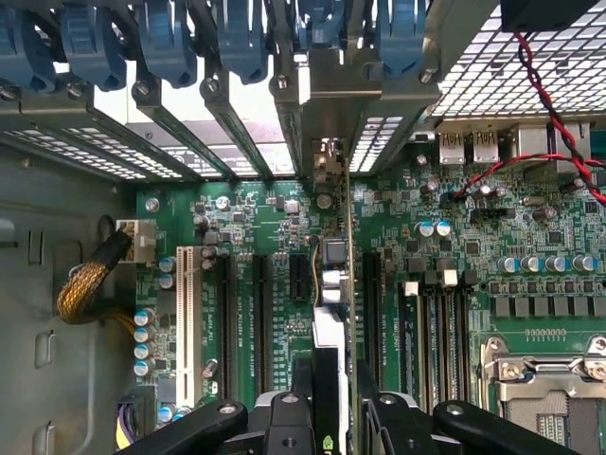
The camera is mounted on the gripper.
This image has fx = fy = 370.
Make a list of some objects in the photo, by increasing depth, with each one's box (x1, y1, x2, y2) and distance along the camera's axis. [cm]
- blue plastic clip: [376, 0, 426, 79], 9.2 cm
- blue plastic clip: [216, 0, 268, 84], 9.5 cm
- blue plastic clip: [61, 5, 126, 92], 9.5 cm
- blue plastic clip: [137, 0, 197, 88], 9.5 cm
- blue plastic clip: [297, 0, 345, 50], 9.6 cm
- blue plastic clip: [0, 6, 56, 93], 9.7 cm
- red and black wire: [454, 32, 606, 206], 9.8 cm
- black memory slot: [454, 288, 472, 401], 20.3 cm
- white expansion slot: [176, 246, 203, 408], 20.3 cm
- black memory slot: [436, 293, 455, 401], 20.5 cm
- green motherboard: [137, 150, 606, 453], 20.5 cm
- black memory slot: [363, 253, 383, 390], 20.6 cm
- black memory slot: [418, 295, 434, 412], 20.6 cm
- black memory slot: [398, 283, 419, 396], 20.8 cm
- black memory slot: [253, 255, 273, 395], 21.2 cm
- black memory slot: [216, 256, 238, 399], 21.2 cm

